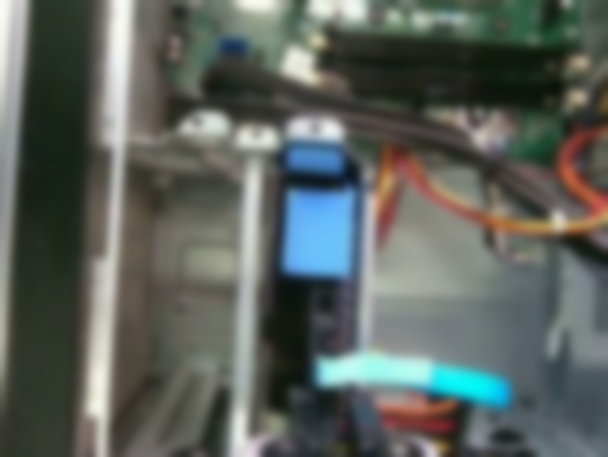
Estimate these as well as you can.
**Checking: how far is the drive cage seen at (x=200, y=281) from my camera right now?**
31.2 cm.

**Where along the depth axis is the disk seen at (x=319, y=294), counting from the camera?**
16.7 cm.

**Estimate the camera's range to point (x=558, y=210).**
23.5 cm.

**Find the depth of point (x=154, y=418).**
22.8 cm.

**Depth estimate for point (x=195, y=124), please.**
16.0 cm.

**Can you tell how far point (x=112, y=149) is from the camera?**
14.8 cm.

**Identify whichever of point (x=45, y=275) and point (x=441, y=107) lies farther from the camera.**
Point (x=441, y=107).

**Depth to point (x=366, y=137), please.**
23.5 cm.

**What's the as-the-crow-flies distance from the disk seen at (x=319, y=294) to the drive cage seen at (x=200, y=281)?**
16.0 cm.

